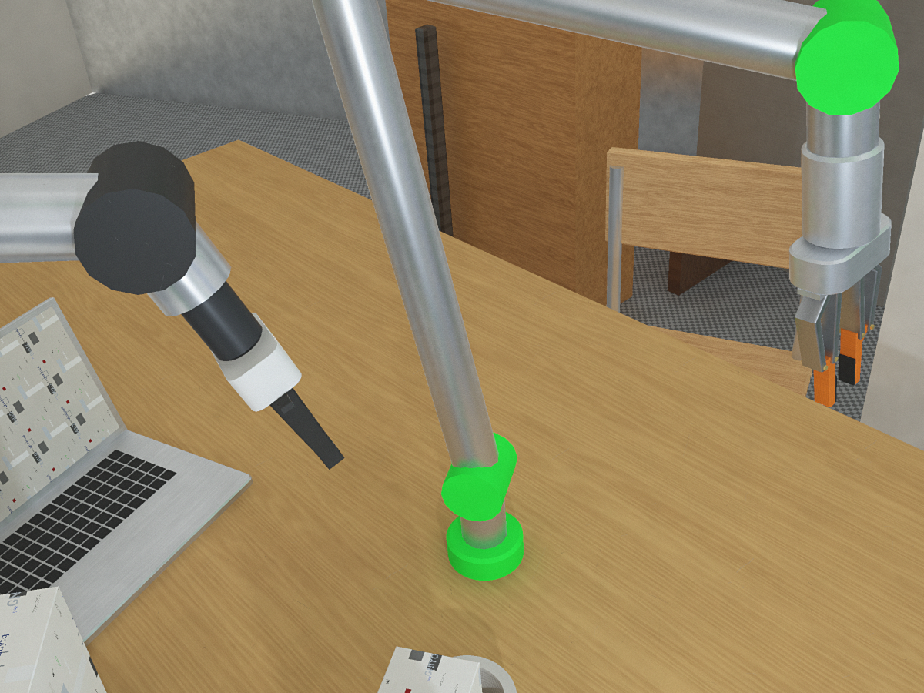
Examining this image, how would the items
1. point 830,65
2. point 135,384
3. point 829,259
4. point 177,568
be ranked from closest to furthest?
1. point 830,65
2. point 829,259
3. point 177,568
4. point 135,384

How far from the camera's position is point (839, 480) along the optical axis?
3.831ft

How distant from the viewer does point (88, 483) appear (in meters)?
1.241

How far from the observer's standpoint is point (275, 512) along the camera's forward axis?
118.9 cm

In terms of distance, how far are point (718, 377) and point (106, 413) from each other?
853mm

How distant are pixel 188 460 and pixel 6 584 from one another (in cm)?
26.2

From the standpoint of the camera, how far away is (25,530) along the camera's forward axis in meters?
1.174

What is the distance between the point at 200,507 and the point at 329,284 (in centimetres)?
55.9

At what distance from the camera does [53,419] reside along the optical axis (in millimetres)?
1238

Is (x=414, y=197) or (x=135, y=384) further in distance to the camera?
(x=135, y=384)

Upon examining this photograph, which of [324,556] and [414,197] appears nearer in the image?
[414,197]

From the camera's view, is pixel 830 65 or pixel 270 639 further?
pixel 270 639

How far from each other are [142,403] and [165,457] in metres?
0.158

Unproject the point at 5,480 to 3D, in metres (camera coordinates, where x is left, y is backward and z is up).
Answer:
(0.567, -1.185, -0.167)

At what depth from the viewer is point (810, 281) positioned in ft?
2.483

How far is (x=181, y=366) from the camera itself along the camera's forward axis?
1470mm

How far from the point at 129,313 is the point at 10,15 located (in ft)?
11.566

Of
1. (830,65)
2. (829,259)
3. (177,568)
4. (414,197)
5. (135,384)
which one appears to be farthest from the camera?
(135,384)

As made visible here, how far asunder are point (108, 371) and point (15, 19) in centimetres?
369.8

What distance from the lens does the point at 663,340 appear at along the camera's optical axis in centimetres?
143.8

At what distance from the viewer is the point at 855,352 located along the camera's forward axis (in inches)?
33.10

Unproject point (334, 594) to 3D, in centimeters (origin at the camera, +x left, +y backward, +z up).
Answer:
(14.3, -107.3, -28.0)

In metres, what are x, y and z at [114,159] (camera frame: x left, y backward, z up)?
(0.247, -0.678, 0.133)
